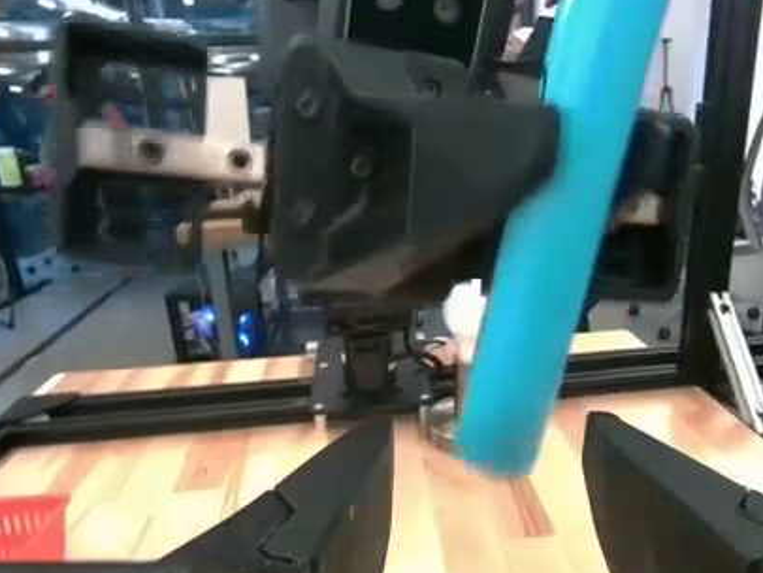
| fingertip-to-light blue marker seen at (x=607, y=23) displacement | right: 1 inch; up: 3 inches; forward: 0 inches |
